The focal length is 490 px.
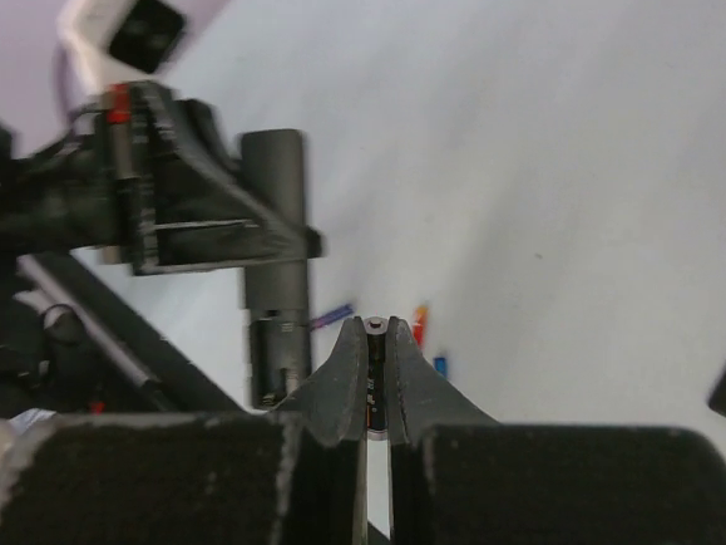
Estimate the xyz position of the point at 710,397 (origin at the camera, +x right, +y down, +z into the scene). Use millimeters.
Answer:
(232, 83, 315)

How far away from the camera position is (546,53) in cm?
47.5

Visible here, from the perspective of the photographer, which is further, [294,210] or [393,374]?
[294,210]

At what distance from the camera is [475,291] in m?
0.41

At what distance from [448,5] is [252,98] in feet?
0.84

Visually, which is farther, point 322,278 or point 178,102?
point 322,278

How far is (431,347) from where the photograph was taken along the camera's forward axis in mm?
404

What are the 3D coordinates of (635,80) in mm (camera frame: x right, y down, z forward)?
(244, -172, 427)

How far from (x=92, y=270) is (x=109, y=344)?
11.8 cm

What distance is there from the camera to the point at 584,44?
0.46 metres

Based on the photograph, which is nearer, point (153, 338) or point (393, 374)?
point (393, 374)

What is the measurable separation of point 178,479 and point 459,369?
14.67 inches

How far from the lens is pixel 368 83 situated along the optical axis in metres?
0.55

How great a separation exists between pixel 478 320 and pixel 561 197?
0.13m

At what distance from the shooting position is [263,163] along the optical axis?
0.859 feet

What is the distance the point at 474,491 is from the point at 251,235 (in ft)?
0.79

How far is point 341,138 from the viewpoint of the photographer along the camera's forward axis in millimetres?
531

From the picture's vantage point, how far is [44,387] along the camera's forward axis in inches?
17.37

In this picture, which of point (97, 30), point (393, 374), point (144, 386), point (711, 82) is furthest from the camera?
point (144, 386)

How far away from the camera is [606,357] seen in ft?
1.15

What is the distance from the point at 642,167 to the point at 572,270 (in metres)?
0.11

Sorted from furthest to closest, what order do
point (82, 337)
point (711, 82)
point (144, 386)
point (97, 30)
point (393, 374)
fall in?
point (82, 337)
point (144, 386)
point (711, 82)
point (97, 30)
point (393, 374)

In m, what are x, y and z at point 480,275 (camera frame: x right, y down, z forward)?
(0.100, 0.003, 0.411)
